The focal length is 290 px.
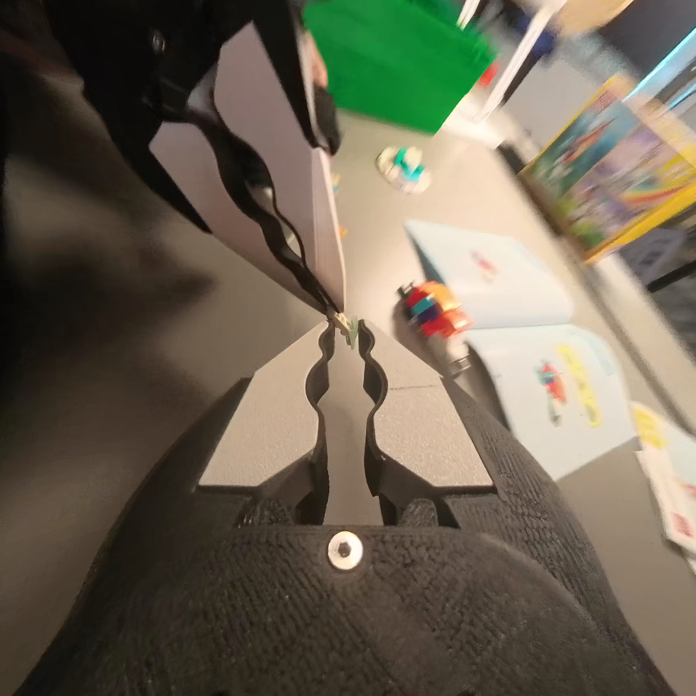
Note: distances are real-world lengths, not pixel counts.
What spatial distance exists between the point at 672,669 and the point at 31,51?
51.3cm

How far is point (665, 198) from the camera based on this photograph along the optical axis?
0.352m

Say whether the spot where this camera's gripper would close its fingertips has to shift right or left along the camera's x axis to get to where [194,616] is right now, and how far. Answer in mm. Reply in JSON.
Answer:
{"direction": "left", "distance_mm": 22}

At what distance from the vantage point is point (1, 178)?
5.92 inches

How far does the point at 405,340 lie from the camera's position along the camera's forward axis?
213mm

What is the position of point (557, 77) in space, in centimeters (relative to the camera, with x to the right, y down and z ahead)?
(192.3, -248.3, 268.3)

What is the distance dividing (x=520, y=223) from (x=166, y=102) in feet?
1.400

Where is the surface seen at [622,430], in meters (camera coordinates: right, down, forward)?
(0.249, 0.074, 0.264)

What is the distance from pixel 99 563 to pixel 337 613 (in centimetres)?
4.4

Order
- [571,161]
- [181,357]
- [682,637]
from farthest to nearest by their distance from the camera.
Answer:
[571,161], [682,637], [181,357]

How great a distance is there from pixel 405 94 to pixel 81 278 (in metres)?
0.391

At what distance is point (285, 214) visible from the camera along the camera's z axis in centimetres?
11.6

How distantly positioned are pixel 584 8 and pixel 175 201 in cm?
53.7

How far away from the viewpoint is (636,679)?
40 mm

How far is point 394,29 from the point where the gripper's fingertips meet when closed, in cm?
32.6

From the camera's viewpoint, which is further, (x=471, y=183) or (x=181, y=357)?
(x=471, y=183)

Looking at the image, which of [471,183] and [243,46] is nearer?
[243,46]

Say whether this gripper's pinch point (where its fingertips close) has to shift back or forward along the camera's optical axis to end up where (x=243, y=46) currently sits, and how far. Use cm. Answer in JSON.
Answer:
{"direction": "back", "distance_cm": 5.6}

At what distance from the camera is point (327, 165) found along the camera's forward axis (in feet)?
0.378

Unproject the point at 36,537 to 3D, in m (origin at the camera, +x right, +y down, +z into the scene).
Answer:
(-0.107, 0.065, 0.101)

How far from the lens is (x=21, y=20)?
13.4cm

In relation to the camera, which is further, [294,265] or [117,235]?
[117,235]

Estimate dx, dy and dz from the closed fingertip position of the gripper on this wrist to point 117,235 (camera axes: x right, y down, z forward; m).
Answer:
(-0.127, -0.049, 0.008)

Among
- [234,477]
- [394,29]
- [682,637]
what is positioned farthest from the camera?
[394,29]

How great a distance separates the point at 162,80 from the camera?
108 millimetres

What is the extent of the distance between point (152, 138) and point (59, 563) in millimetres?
161

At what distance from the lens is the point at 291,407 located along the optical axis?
0.278 ft
